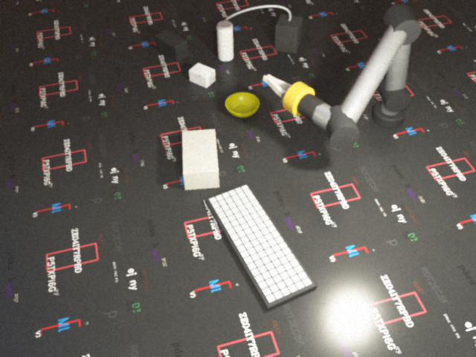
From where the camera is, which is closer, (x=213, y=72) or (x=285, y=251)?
(x=285, y=251)

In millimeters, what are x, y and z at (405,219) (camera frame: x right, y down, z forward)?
(433, 107, 1344)

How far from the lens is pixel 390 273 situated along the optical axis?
123.8 centimetres

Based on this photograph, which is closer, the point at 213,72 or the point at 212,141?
the point at 212,141

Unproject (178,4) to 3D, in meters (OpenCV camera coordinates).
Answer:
(-0.240, -0.700, 2.089)

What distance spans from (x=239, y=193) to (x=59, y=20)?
114.6 centimetres

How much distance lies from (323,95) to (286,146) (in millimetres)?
272

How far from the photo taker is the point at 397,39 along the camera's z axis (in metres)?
1.328

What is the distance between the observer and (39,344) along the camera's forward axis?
1131mm

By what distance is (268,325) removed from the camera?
1153 mm

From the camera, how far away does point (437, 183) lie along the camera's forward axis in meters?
1.427

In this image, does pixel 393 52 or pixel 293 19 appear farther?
pixel 293 19

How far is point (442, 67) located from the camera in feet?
5.841

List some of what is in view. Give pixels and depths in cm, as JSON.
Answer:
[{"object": "bowl", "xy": [242, 104], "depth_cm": 165.6}]

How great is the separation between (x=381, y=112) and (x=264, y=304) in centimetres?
72.9

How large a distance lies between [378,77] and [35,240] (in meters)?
0.959

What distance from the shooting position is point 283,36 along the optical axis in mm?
1808

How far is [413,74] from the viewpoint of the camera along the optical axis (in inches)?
69.20
